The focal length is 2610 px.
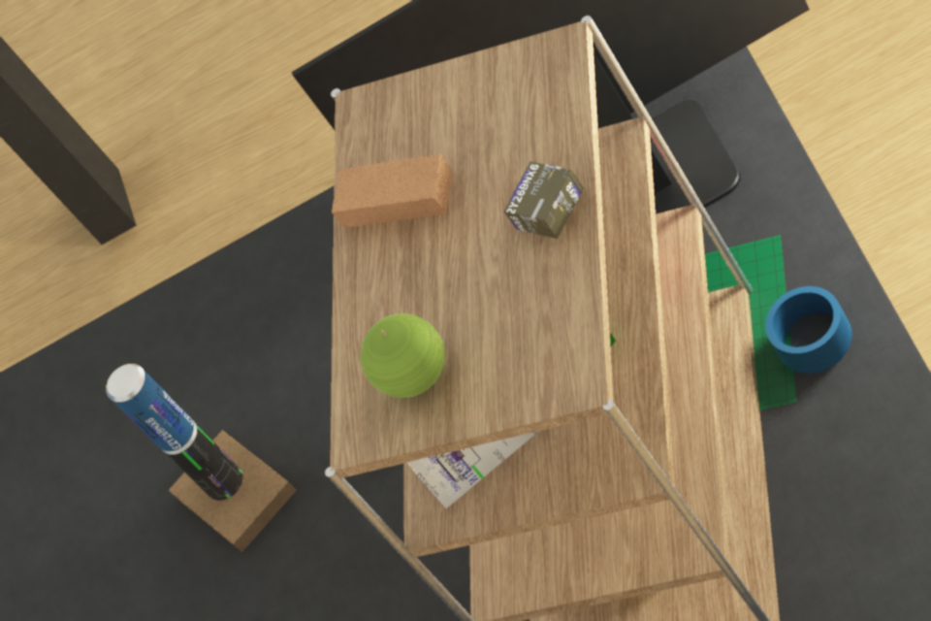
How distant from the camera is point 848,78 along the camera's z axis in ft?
13.527

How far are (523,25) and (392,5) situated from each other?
156.5 cm

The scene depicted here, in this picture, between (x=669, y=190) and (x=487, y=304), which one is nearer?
(x=487, y=304)

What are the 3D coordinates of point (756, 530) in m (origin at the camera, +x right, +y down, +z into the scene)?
(0.336, 0.253, 3.003)

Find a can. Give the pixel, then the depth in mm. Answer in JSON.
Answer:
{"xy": [208, 466], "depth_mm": 3270}

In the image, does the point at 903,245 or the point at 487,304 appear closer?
the point at 487,304

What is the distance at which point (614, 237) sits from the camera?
2847mm

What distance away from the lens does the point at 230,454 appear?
3.369 m

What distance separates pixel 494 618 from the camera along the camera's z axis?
9.407ft

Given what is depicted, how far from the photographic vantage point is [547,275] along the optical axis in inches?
103.24

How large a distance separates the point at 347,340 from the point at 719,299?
0.673m

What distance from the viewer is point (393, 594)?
318.2 cm

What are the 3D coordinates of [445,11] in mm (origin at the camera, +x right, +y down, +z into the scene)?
(-23, -347, 3025)

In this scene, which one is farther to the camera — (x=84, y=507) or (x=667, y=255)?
(x=84, y=507)

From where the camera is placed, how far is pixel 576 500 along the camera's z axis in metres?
2.685

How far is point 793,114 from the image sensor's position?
4129 mm

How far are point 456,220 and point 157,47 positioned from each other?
2.210m

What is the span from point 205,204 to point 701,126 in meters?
1.411
